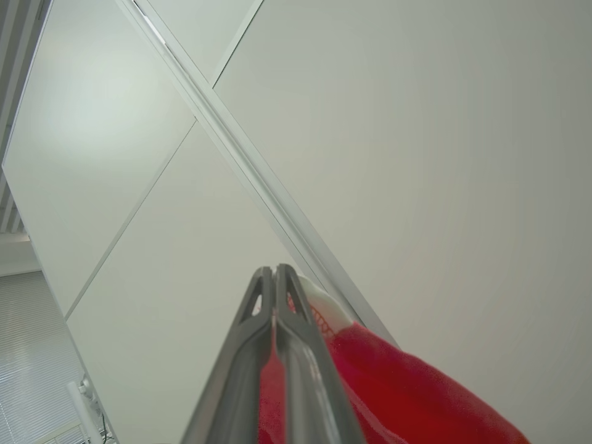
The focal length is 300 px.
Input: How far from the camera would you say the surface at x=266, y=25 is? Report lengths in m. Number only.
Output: 0.591
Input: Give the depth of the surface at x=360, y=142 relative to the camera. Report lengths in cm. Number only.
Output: 52.1
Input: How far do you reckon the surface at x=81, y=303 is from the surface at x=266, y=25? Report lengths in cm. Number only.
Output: 104.3
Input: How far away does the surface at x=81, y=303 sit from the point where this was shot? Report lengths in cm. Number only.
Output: 99.0
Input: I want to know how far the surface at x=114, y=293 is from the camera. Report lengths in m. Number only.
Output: 0.883
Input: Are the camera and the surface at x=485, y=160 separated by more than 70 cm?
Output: No.
